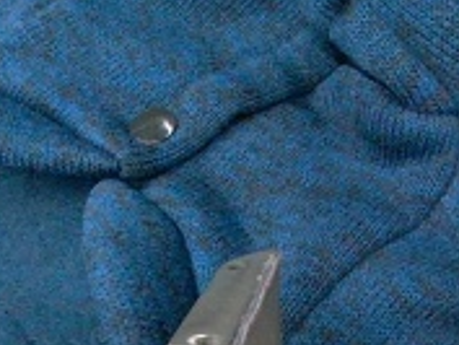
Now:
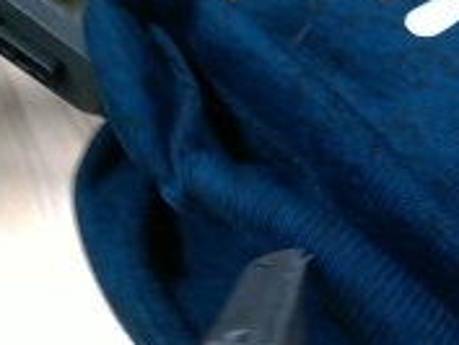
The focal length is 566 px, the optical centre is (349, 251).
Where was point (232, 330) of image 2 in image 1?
on the gripper
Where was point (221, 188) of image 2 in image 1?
moved
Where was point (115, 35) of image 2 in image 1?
moved
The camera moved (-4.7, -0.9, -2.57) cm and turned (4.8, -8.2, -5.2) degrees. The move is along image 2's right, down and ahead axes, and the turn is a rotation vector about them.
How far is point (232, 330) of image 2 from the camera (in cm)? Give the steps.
Same point in image 1: it moves with the camera, so can't triangulate
Depth by eye ~ 7.2 cm
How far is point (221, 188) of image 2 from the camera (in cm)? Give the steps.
Same point in image 1: it moved, so can't triangulate
Depth by eye ~ 11.7 cm
